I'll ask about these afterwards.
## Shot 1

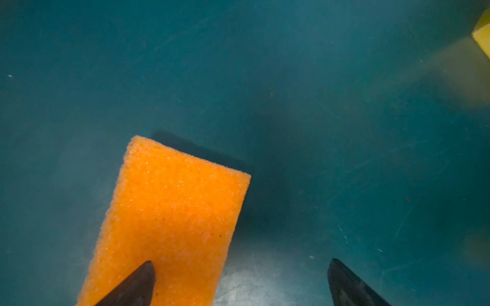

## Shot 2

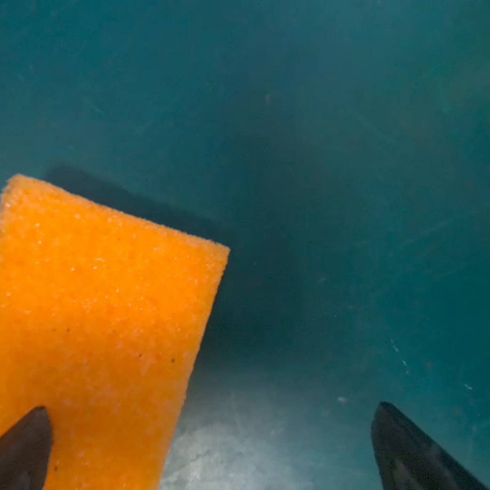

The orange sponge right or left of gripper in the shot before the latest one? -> Left
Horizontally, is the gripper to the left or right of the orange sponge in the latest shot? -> Right
